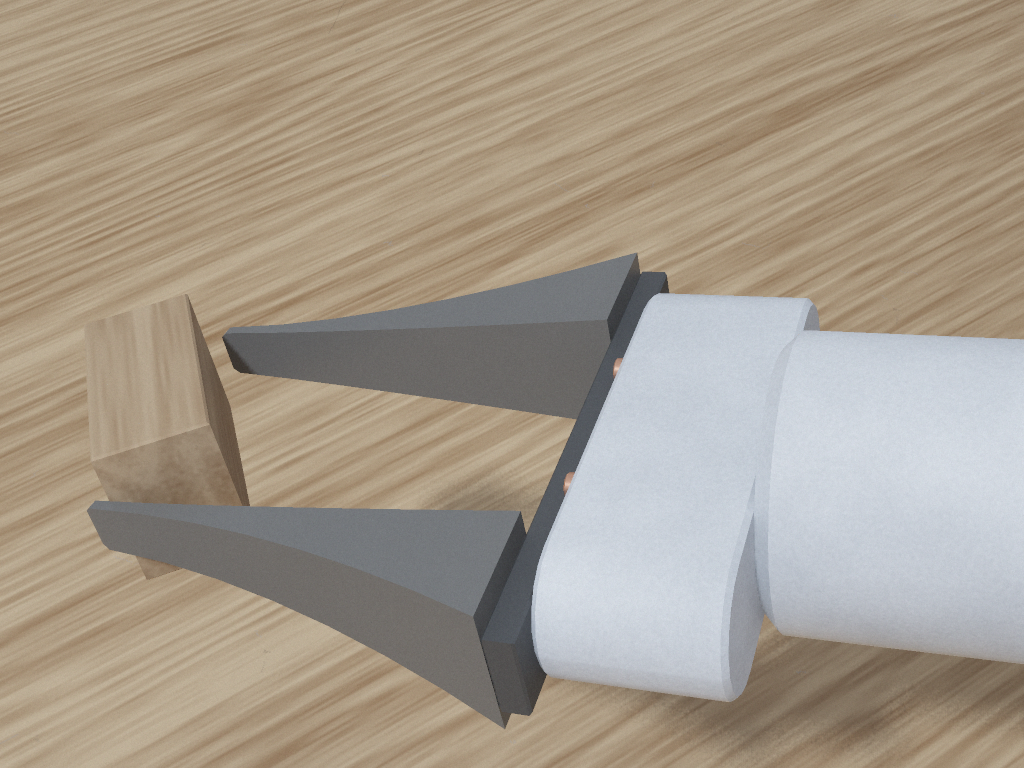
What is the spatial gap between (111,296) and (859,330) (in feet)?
1.07

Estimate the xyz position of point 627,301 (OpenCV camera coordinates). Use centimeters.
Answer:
(2.5, -1.8, 29.6)

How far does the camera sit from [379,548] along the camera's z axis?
0.801ft

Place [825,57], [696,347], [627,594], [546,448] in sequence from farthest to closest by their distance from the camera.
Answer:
[825,57] > [546,448] > [696,347] > [627,594]

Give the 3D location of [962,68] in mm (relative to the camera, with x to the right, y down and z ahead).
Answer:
(228, -160, 706)

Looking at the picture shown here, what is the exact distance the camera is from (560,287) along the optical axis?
0.30 metres

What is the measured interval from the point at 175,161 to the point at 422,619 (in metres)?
0.47

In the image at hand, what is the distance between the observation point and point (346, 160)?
0.67m

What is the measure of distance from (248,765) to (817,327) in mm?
285

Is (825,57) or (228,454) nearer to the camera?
(228,454)

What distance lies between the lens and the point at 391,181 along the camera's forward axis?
657mm

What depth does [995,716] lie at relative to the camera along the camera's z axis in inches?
19.31

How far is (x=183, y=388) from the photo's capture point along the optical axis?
286 mm

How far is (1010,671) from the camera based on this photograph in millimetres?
501

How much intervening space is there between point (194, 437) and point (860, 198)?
0.45 meters

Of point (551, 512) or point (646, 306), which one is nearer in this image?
point (551, 512)

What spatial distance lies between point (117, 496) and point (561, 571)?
99 millimetres

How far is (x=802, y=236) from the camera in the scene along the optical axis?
634mm

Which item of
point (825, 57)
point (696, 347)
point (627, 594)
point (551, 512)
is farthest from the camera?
point (825, 57)

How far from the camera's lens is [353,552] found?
245 mm

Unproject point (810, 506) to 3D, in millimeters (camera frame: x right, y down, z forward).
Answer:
(49, 20, 227)

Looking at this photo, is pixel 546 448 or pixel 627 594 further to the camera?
pixel 546 448

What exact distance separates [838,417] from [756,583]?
0.108 feet
